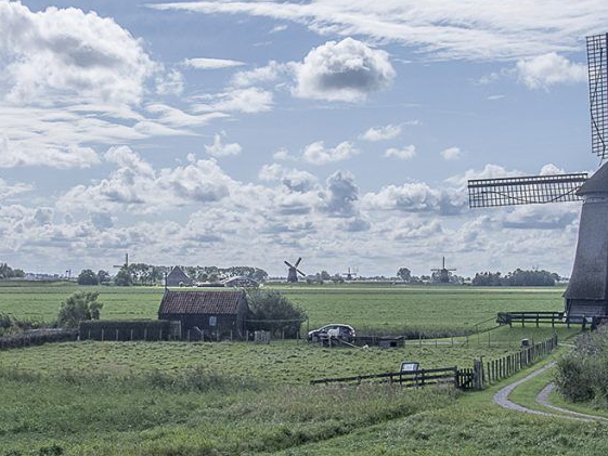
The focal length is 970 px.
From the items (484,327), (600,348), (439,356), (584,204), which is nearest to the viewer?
(600,348)

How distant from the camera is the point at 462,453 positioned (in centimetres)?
2216

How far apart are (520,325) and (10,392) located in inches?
1559

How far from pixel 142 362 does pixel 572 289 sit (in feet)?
87.9

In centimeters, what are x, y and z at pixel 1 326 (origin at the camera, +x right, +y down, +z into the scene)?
(-2169, 712, 7051)

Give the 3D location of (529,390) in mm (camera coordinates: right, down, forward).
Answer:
(7959, 5741, 33824)

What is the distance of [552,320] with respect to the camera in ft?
201

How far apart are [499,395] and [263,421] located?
925cm

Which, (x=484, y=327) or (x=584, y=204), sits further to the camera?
(x=484, y=327)

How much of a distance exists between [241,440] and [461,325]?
54404 millimetres

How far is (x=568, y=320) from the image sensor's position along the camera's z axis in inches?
2372

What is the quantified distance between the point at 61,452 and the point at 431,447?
8.97 meters

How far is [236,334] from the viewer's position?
218ft

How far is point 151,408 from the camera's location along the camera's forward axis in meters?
30.4

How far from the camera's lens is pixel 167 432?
2615cm

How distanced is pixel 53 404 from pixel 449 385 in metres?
13.3

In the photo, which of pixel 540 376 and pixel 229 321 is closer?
pixel 540 376

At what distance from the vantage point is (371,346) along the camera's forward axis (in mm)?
57750

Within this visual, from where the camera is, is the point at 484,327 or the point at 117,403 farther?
the point at 484,327

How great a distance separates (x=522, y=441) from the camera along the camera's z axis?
23.1 metres

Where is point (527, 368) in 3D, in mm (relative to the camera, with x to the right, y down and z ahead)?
(9856, 6221, 42334)

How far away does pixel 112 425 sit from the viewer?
27.8 meters

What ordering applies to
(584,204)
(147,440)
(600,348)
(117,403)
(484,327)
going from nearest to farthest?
(147,440), (117,403), (600,348), (584,204), (484,327)
